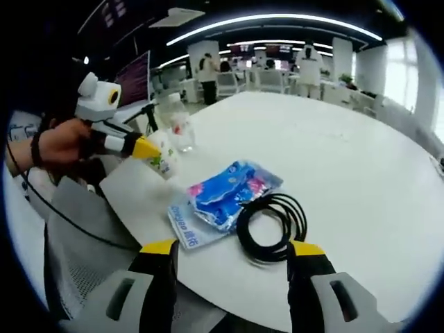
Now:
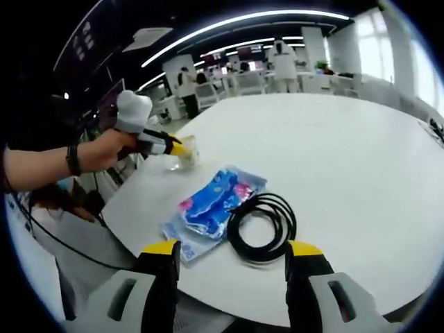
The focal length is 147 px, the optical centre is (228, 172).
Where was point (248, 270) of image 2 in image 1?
[252, 268]
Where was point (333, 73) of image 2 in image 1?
[356, 89]
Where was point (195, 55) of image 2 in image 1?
[222, 43]
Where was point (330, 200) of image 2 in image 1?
[338, 212]
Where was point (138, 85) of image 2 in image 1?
[160, 62]
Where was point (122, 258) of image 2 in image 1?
[116, 231]
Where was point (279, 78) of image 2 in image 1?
[303, 82]
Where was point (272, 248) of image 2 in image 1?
[279, 249]
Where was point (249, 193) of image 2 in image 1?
[263, 191]
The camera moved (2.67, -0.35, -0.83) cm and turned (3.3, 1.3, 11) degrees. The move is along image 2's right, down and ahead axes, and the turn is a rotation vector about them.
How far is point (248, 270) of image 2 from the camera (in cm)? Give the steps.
In image 1: (252, 268)
Lens distortion: too large to triangulate
Depth by eye ≈ 18.1 cm
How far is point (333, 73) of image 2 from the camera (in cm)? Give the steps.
In image 1: (356, 89)
Lens distortion: too large to triangulate
Depth by eye ≈ 209.8 cm
